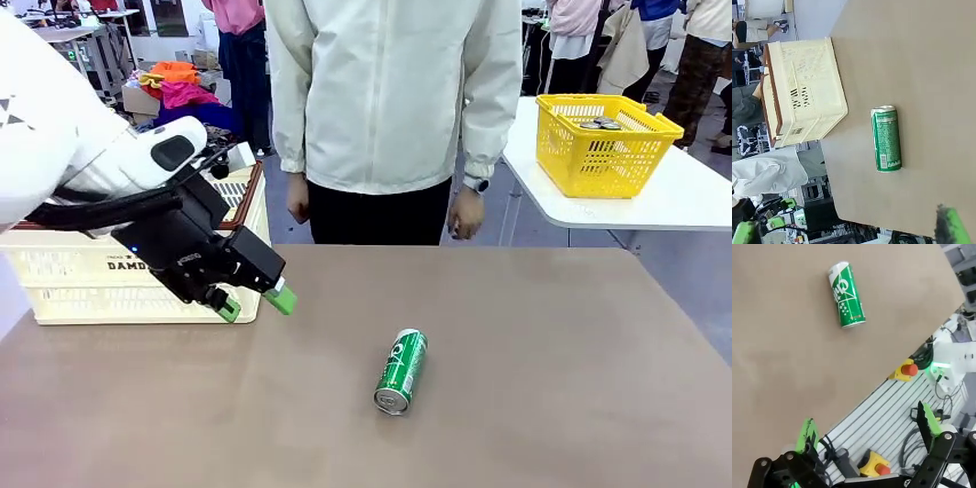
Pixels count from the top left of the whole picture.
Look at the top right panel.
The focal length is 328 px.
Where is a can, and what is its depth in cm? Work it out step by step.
Pixel: (886, 138)
Endpoints: (883, 105), (889, 171)
Span in the image = sqrt((889 - 883)^2 + (171 - 105)^2) = 66 px
Physical span: about 13.9 cm
Depth = focal length * physical span / span in the image = 328 * 13.9 / 66 = 69.1 cm
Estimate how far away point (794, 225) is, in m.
3.017
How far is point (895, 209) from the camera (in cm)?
75.3
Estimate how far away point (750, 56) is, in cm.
544.3
